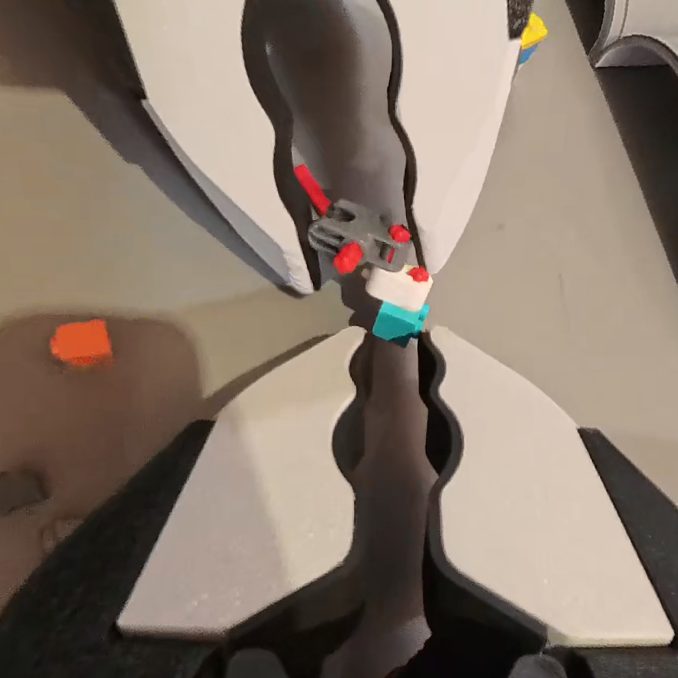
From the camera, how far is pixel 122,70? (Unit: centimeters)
11.5 centimeters
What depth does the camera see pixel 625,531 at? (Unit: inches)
2.8 inches
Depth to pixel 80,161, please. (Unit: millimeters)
152 millimeters
